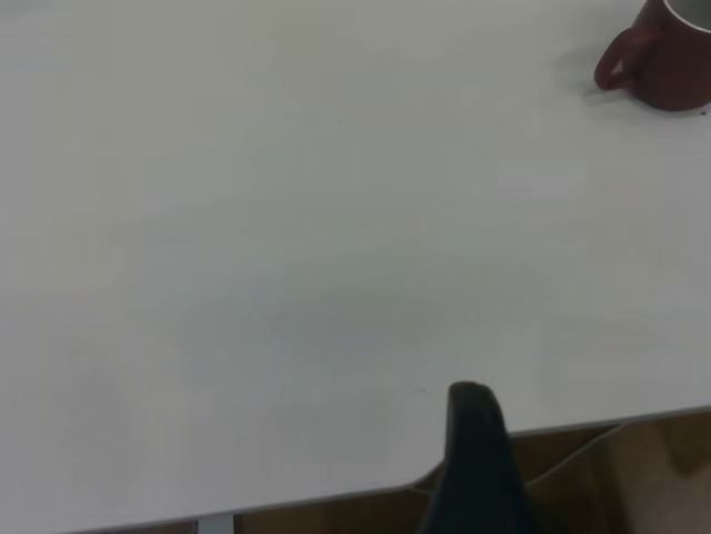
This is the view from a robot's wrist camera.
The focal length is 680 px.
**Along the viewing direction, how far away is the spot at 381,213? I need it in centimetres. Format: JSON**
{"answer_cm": 53.9}

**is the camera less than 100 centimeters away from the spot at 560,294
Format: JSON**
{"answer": true}

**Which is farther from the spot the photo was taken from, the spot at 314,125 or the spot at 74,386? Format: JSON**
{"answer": "spot at 314,125"}

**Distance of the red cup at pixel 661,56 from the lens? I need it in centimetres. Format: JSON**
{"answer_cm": 53.4}

